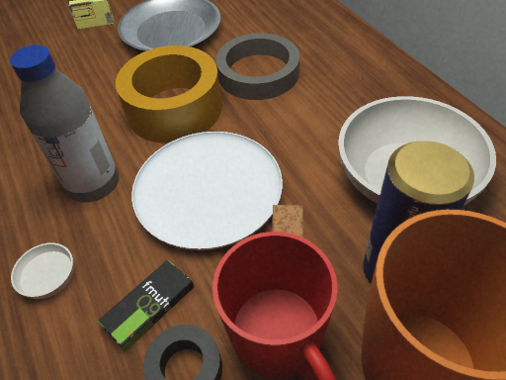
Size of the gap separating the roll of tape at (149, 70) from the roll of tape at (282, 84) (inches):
0.4 inches
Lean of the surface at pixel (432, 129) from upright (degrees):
41 deg
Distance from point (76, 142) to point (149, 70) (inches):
6.5 inches
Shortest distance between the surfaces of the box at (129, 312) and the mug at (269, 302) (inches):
1.7 inches
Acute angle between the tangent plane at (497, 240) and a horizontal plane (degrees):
89 deg
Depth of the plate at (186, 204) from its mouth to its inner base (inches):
0.4 inches
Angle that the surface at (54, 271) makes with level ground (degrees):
0 deg
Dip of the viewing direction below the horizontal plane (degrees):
51 deg
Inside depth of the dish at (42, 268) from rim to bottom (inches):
0.3 inches
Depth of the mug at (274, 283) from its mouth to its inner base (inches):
2.9 inches
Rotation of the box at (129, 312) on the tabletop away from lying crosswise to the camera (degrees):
47 deg
